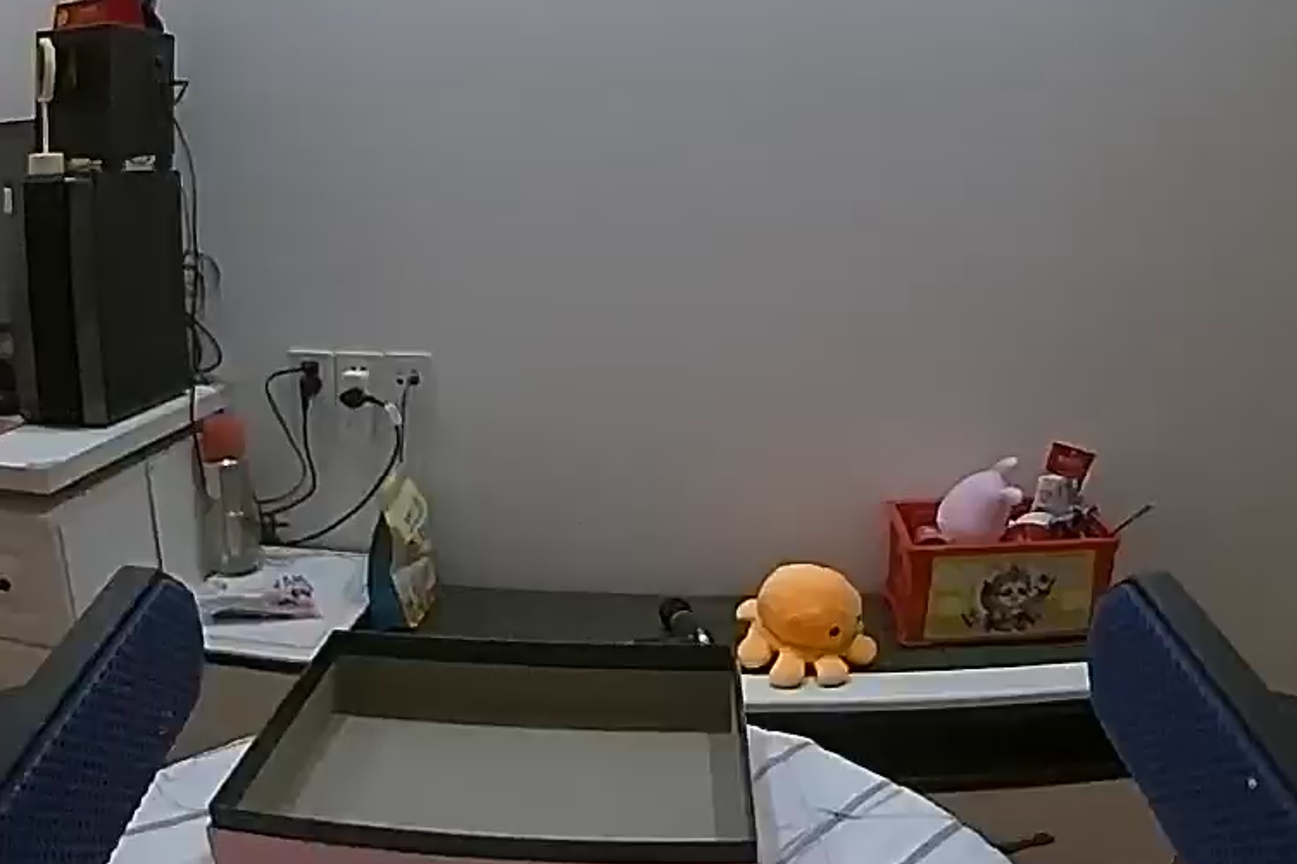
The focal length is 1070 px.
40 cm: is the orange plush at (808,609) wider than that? No
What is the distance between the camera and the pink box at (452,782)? About 60 cm
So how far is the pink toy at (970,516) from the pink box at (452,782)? About 108 cm
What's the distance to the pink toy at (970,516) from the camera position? About 149 cm
